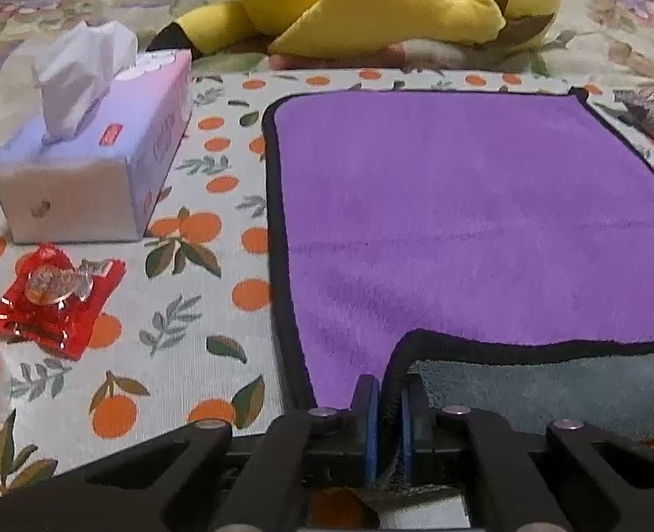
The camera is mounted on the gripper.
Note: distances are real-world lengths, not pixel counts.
The direct distance between the point at [530, 157] and the point at [565, 433] works out to 11.7 inches.
The point at [598, 381] and the point at [20, 155] are 11.8 inches apart.
Taking depth into account, the point at [132, 77] and the point at [121, 52] are 0.9 inches apart.
Between the point at [598, 381] and the point at [530, 157], the one closer to the camera is the point at [598, 381].
Relative to the camera, the point at [121, 52] sits at a depth of 11.9 inches.
